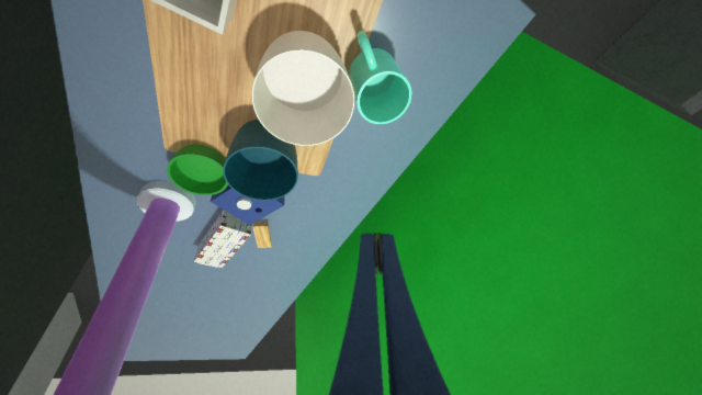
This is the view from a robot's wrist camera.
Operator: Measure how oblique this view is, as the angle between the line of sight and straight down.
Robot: 47 degrees
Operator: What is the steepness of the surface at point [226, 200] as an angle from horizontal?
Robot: 1 degree
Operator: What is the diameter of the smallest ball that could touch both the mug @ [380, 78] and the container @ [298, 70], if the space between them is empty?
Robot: 0.5cm
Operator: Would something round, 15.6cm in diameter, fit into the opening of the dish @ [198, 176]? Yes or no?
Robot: no
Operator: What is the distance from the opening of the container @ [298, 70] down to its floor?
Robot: 8.1cm
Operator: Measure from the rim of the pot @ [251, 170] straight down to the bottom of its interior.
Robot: 7.6cm
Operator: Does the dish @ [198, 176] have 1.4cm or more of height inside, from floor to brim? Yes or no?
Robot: yes
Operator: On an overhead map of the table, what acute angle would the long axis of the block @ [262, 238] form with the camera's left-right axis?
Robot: 84 degrees
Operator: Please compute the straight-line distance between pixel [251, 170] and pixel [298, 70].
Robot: 18.4cm
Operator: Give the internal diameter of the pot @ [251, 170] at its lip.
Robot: 10.0cm
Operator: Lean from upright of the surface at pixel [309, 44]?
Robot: 1 degree
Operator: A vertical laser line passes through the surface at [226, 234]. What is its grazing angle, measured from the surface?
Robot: 89 degrees
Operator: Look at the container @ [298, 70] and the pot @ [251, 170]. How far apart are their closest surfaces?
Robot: 2.2cm
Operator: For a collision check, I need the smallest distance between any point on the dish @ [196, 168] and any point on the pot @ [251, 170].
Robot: 2.1cm
